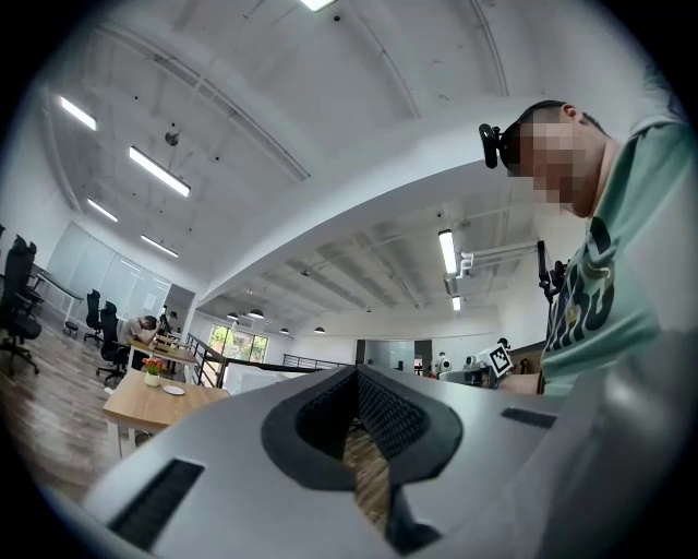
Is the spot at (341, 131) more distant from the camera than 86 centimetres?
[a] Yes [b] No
[a]

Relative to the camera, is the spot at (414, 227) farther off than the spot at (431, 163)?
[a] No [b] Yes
[b]

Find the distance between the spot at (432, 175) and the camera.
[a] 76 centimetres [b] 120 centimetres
[a]

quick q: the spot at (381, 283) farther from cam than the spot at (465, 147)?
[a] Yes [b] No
[a]

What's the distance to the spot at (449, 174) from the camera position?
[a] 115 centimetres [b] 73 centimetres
[b]

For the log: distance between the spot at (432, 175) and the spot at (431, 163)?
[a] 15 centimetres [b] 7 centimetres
[a]

